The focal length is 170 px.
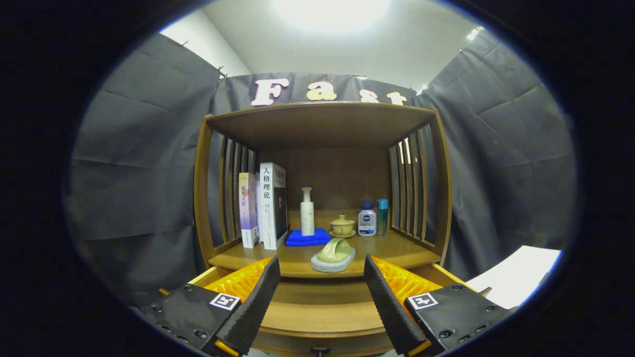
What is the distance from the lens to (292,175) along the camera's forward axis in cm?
66.2

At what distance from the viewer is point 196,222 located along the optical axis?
30.5 centimetres

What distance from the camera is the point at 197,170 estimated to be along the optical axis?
31.6 centimetres

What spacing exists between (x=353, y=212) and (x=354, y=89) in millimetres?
1332

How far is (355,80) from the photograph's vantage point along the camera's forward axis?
4.652 feet

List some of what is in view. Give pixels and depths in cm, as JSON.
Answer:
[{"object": "wooden cabinet", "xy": [322, 120], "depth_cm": 40.8}, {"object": "lidded tea bowl", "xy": [342, 225], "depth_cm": 51.6}, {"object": "folded blue cloth", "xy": [314, 240], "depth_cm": 47.3}, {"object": "countertop", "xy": [395, 250], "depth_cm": 37.8}, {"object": "white pump bottle", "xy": [307, 212], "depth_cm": 54.1}, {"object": "pale green cup", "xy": [335, 250], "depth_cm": 32.2}]

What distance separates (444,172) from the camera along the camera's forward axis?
302 millimetres

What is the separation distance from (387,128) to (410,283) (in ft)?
1.507

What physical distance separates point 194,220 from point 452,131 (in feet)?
6.006

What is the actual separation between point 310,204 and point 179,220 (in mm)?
687

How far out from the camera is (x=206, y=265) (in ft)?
0.951

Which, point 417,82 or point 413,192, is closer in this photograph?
point 413,192

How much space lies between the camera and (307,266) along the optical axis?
322mm

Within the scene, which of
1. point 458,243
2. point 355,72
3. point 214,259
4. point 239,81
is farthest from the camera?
point 355,72

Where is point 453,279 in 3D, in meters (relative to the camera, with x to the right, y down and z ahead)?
(0.258, 0.214, 0.191)

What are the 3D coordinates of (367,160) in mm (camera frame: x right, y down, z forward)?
(193, -82, 658)

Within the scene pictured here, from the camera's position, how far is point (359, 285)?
0.366 m

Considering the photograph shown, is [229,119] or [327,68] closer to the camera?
[229,119]
